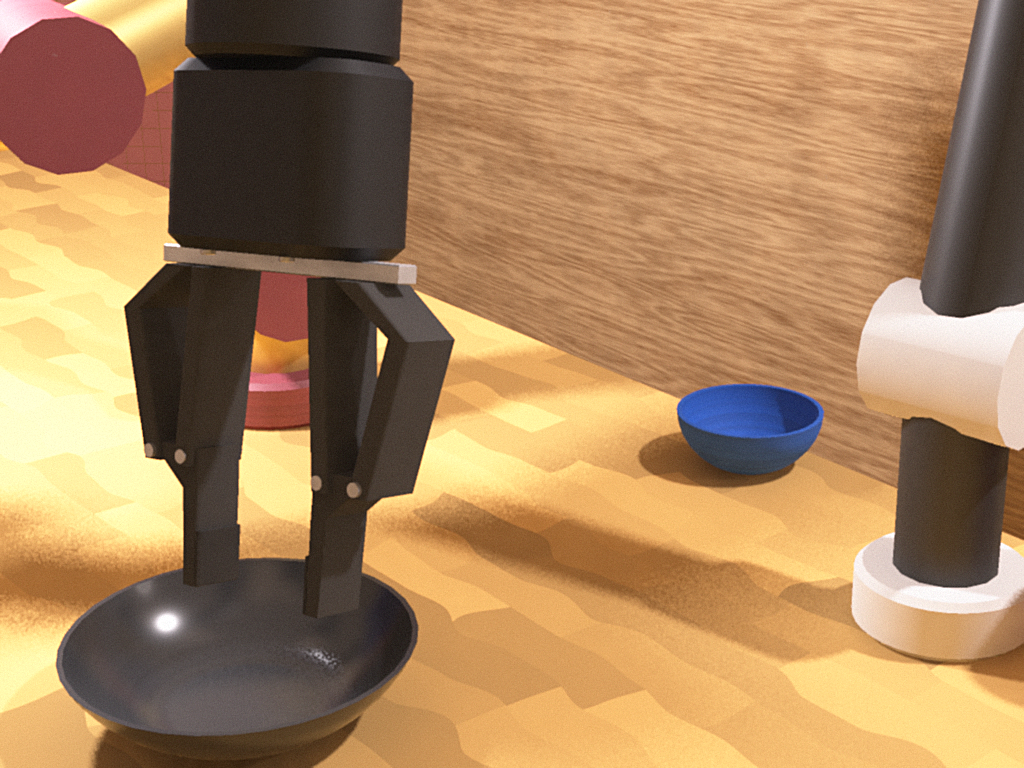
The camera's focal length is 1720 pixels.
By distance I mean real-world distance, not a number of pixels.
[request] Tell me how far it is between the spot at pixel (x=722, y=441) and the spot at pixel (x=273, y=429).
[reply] 32.7 centimetres.
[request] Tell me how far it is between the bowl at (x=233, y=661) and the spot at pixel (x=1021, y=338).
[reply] 43.7 centimetres.
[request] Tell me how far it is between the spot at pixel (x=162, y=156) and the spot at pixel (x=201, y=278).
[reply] 314.6 centimetres.
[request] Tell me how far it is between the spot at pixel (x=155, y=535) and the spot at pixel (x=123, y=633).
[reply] 17.3 centimetres.
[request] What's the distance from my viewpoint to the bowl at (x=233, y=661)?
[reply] 90.8 centimetres.
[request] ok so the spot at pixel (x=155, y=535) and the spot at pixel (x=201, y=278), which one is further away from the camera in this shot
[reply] The spot at pixel (x=155, y=535).
